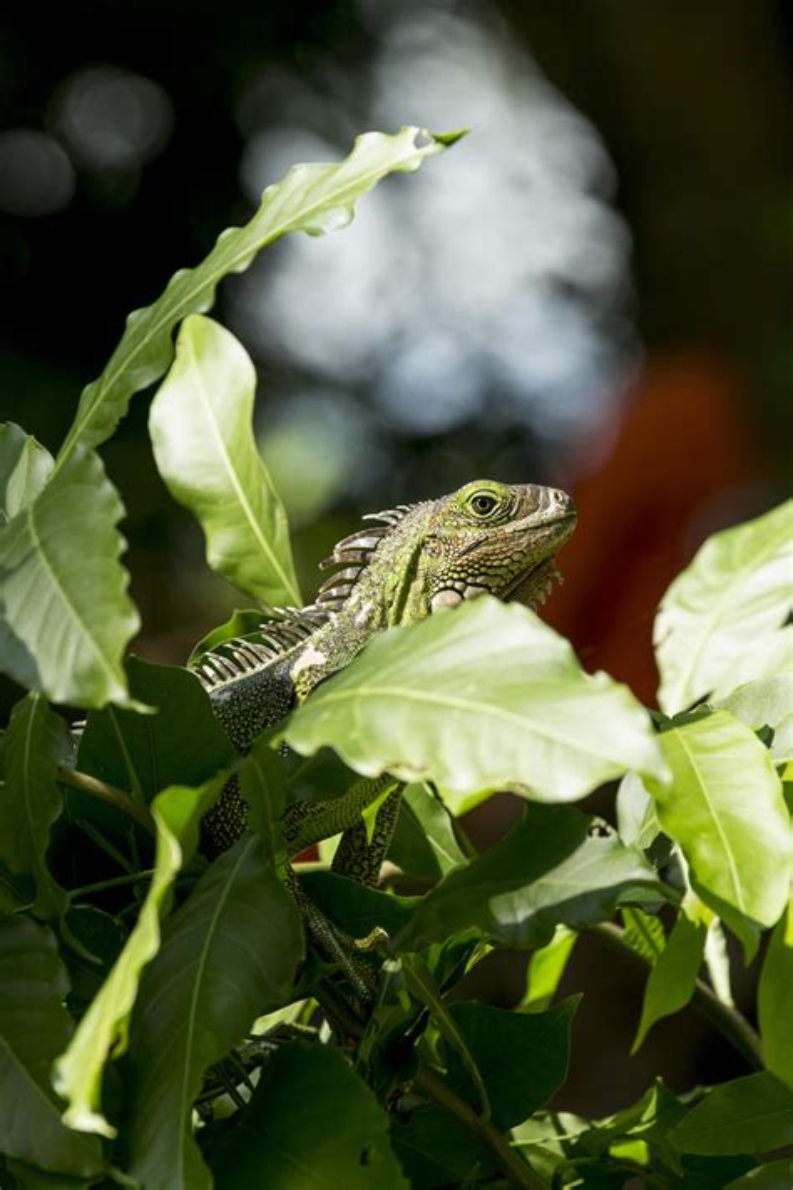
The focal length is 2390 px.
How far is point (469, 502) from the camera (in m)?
1.210
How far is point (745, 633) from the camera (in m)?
1.004
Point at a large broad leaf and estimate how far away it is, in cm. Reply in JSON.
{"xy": [236, 255], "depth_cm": 88.5}
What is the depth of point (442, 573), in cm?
121.0
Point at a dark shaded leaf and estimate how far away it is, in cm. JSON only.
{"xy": [536, 882], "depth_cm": 84.6}
